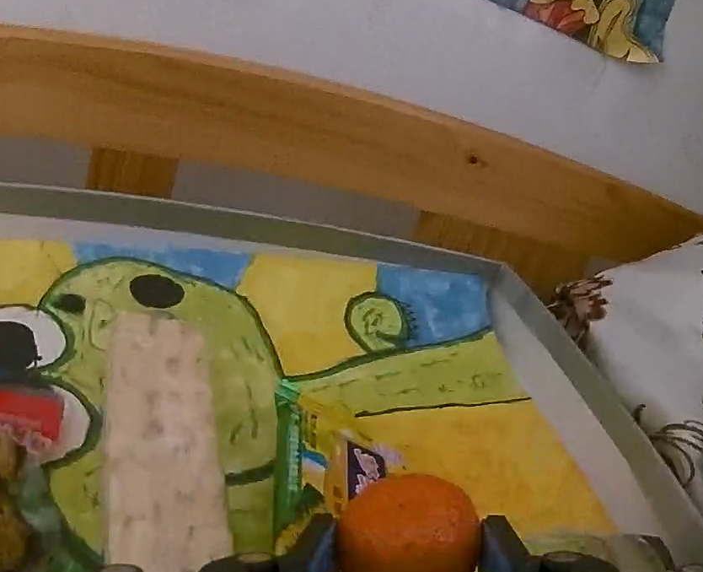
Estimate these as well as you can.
Out of the surface at (599, 260) and the surface at (331, 445), the one further from the camera is the surface at (599, 260).
Out of the surface at (567, 444) and the surface at (491, 252), the one further from the camera is the surface at (491, 252).
Out of the surface at (505, 185) and the surface at (36, 146), the one further from the camera is the surface at (505, 185).
From the surface at (331, 445) to the surface at (567, 444) it is 5.2 inches.
The estimated distance from the surface at (599, 260) to the surface at (36, 146) is 13.5 inches.
The distance from the camera to the surface at (515, 410) is 11.4 inches.
Between the surface at (491, 252) and the surface at (505, 185), the distance is 1.7 inches.
